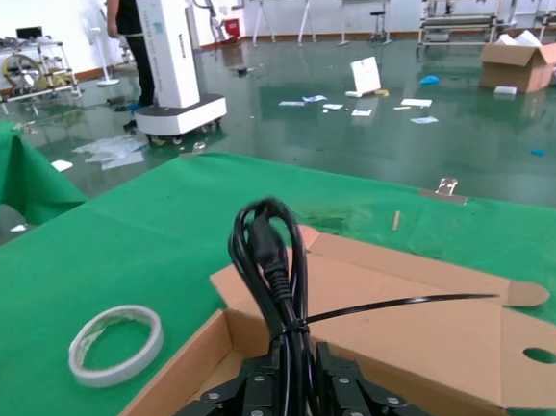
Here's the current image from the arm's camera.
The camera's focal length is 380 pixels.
<question>Would you say pixel 422,109 sits under 600 cm away from the camera? (Y/N)</question>
<answer>Y.</answer>
<question>Measure how far pixel 235,184 and the tape roll @ 116,344 are from each other. I need it in cm. A rough figure will do.</question>
<answer>The direct distance between pixel 235,184 and the tape roll @ 116,344 works out to 37 cm.</answer>
<question>Depth of the tape roll @ 116,344 from the viewer, in cm? A rough figure will do.</question>
<answer>The camera's distance to the tape roll @ 116,344 comes out to 39 cm.</answer>
<question>Could you work out the distance between pixel 31,204 and pixel 486,308, in cm? A rough figure will do.</question>
<answer>Pixel 31,204 and pixel 486,308 are 130 cm apart.</answer>
<question>What is the depth value of pixel 444,107, in cm? A rough figure will do.</question>
<answer>From where the picture was taken, pixel 444,107 is about 340 cm away.</answer>
<question>what depth is pixel 273,169 at
I need it in cm. A rough figure will do.</question>
<answer>Pixel 273,169 is at a depth of 75 cm.</answer>
